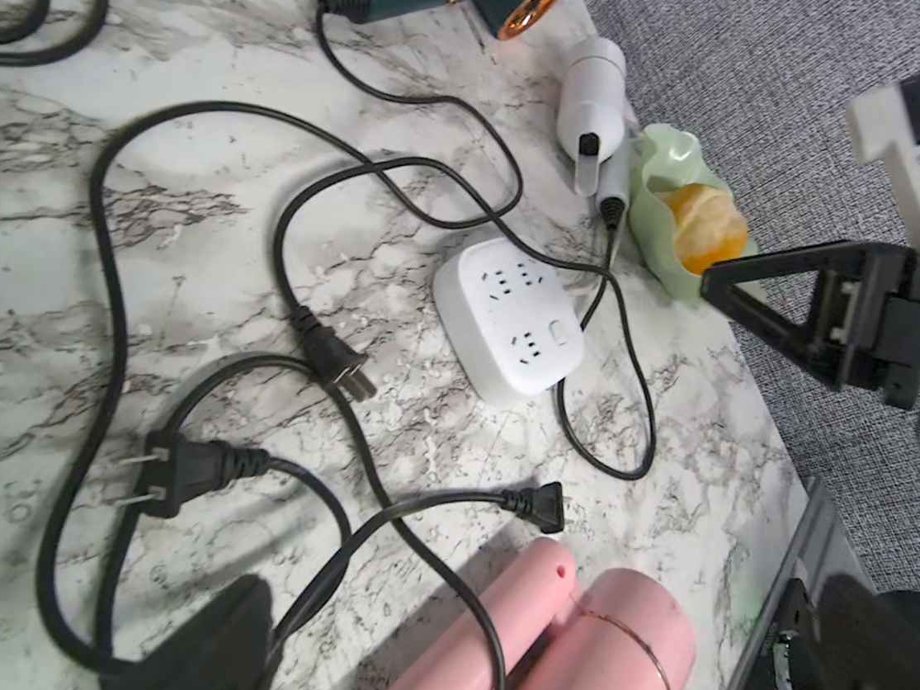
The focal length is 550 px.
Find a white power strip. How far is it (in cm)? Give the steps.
Pixel: (507, 313)
Edge pixels: (473, 244), (543, 389)
Size in the image = √((543 − 473)² + (389 − 244)²) = 161 px
Physical size ≈ 9.3 cm
Depth = focal length × physical size ÷ size in the image = 550 × 9.3 ÷ 161 = 31.8 cm
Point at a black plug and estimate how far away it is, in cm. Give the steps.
Pixel: (337, 361)
Edge pixels: (295, 329), (375, 394)
Size in the image = √((375 − 295)² + (394 − 329)²) = 103 px
Physical size ≈ 4.8 cm
Depth = focal length × physical size ÷ size in the image = 550 × 4.8 ÷ 103 = 25.6 cm
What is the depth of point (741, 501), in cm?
52.9
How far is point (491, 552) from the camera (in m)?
0.30
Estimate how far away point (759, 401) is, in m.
0.65
